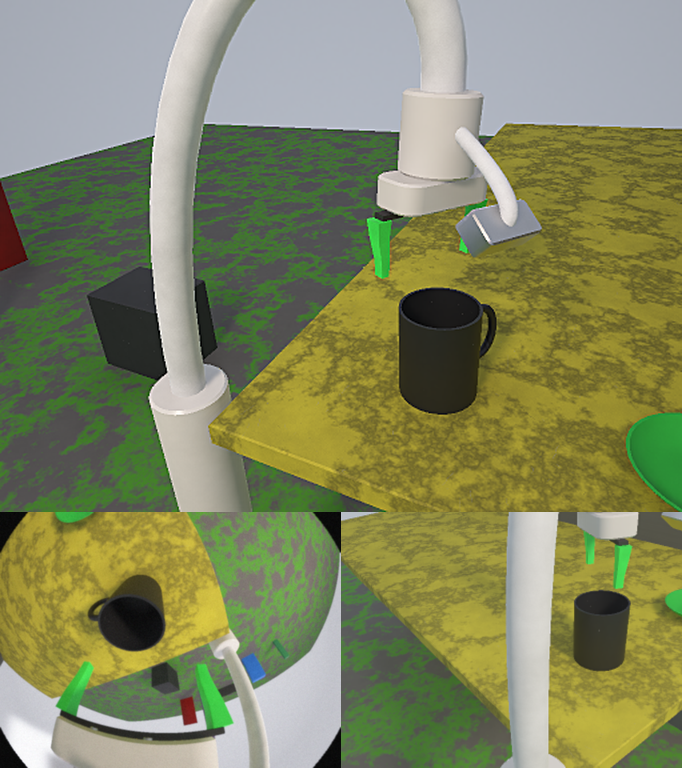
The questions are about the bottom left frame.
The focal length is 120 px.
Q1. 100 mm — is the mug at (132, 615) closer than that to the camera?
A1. Nope

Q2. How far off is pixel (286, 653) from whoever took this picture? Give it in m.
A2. 1.207 m, roughly.

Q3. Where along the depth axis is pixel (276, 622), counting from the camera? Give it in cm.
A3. The camera is 119.6 cm from pixel (276, 622).

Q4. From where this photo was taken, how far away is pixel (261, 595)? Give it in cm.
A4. 92.1 cm, roughly.

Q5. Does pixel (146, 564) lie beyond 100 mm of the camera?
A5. Yep

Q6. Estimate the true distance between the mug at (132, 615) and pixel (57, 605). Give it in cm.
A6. Around 21.8 cm, point to point.

